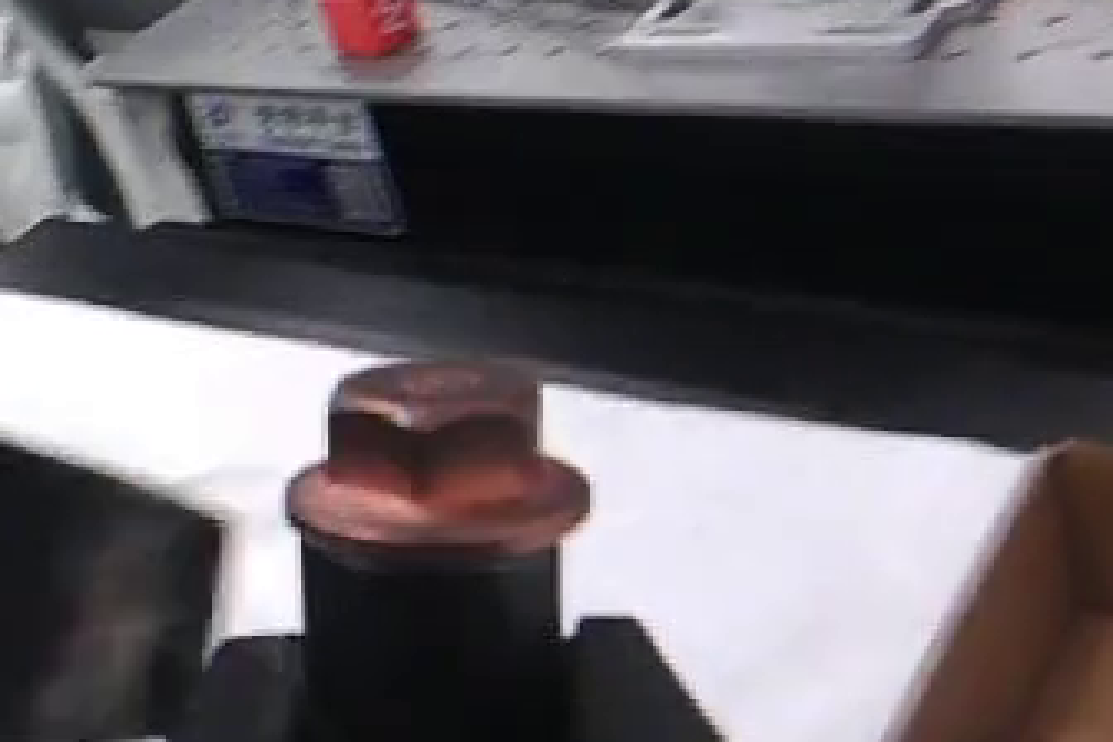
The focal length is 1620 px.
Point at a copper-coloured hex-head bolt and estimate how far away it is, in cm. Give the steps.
Pixel: (435, 472)
Edge pixels: (328, 454), (569, 467)
Span in the image = sqrt((569 - 328)^2 + (467 - 454)^2) = 241 px
Physical span ≈ 1.7 cm
Distance = focal length * physical span / span in the image = 1620 * 1.7 / 241 = 11.4 cm
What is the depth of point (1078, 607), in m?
0.43
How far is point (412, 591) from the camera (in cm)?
10.3
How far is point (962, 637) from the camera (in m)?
0.38
